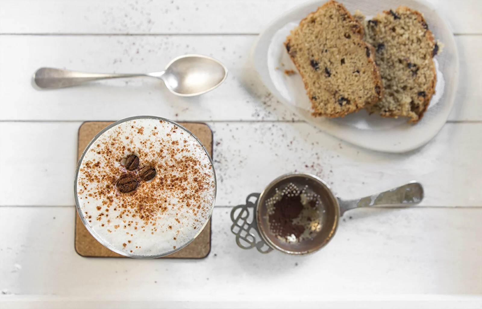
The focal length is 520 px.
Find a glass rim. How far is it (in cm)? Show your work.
Location: (94, 232)
Endpoints: (131, 257), (147, 115)
Size in the image = √((147 − 131)² + (257 − 115)²) = 143 px
Actual size ≈ 8.6 cm
Depth = focal length × actual size / size in the image = 520 × 8.6 / 143 = 31.3 cm
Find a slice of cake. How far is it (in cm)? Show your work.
Location: (403, 61)
Endpoints: (396, 9), (411, 121)
Size in the image = √((411 − 396)² + (121 − 9)²) = 113 px
Actual size ≈ 8.0 cm
Depth = focal length × actual size / size in the image = 520 × 8.0 / 113 = 36.8 cm
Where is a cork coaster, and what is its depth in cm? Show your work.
Location: (102, 251)
Endpoints: (75, 250), (212, 147)
Size in the image = √((212 − 75)² + (250 − 147)²) = 171 px
Actual size ≈ 12.2 cm
Depth = focal length × actual size / size in the image = 520 × 12.2 / 171 = 37.1 cm
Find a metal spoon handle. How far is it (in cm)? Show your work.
Location: (70, 77)
Endpoints: (34, 78), (147, 75)
Size in the image = √((147 − 34)² + (78 − 75)²) = 113 px
Actual size ≈ 8.2 cm
Depth = focal length × actual size / size in the image = 520 × 8.2 / 113 = 37.7 cm
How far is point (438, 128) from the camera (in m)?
0.371
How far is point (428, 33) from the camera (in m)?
0.367
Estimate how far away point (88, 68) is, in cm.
38.1
